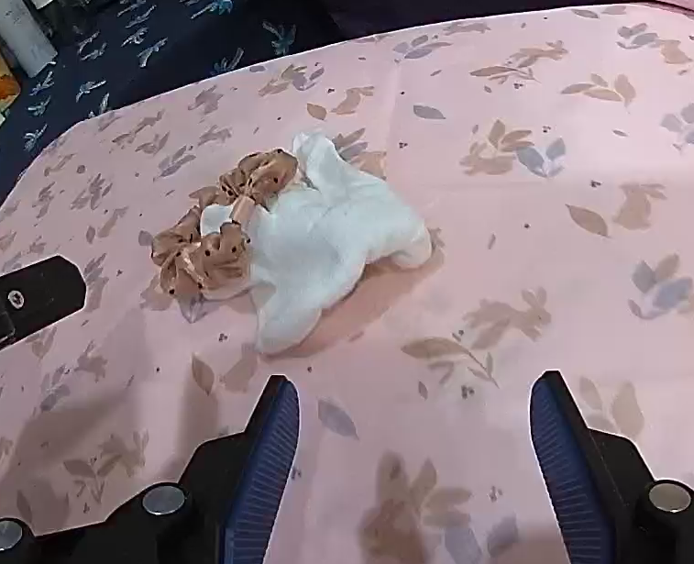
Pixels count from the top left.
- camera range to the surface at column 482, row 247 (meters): 0.21
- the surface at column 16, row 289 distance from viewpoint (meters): 0.14
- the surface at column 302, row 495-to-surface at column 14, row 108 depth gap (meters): 0.50
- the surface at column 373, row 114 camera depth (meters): 0.28
